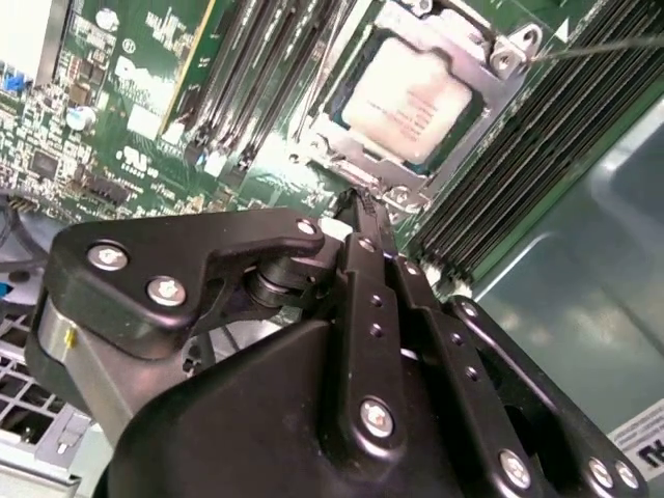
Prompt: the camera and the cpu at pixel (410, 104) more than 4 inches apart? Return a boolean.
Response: True

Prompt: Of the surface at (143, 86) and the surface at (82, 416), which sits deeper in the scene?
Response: The surface at (82, 416)

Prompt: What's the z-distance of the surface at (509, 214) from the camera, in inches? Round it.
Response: 8 inches

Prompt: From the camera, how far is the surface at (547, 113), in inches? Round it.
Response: 7 inches

